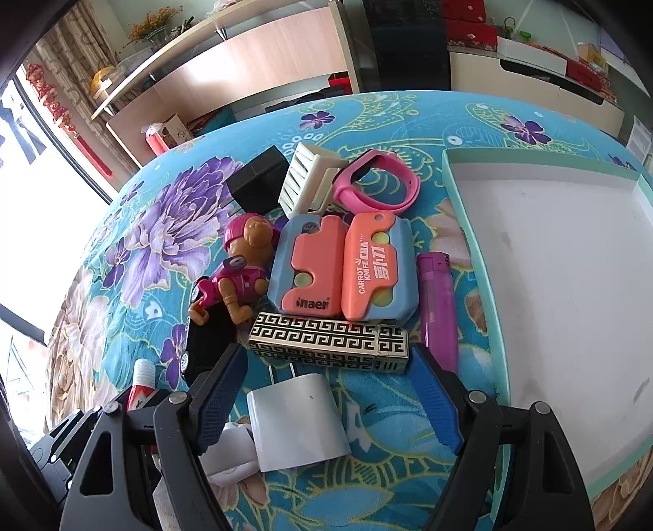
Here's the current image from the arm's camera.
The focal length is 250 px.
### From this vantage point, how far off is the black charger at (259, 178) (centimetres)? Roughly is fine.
The black charger at (259, 178) lies at roughly 17 cm from the camera.

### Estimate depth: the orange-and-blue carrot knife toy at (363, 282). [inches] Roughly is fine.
The distance from the camera to the orange-and-blue carrot knife toy at (363, 282) is 5 in.

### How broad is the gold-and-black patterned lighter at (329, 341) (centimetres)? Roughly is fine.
For the gold-and-black patterned lighter at (329, 341), the width is 2 cm.

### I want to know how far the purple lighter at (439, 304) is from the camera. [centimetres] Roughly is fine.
The camera is separated from the purple lighter at (439, 304) by 12 cm.

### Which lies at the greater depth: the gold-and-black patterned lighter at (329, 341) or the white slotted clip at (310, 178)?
In terms of distance to the camera, between the gold-and-black patterned lighter at (329, 341) and the white slotted clip at (310, 178) the larger belongs to the white slotted clip.

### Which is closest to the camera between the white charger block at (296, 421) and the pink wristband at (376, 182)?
In this photo, of the white charger block at (296, 421) and the pink wristband at (376, 182), the one closer to the camera is the white charger block.

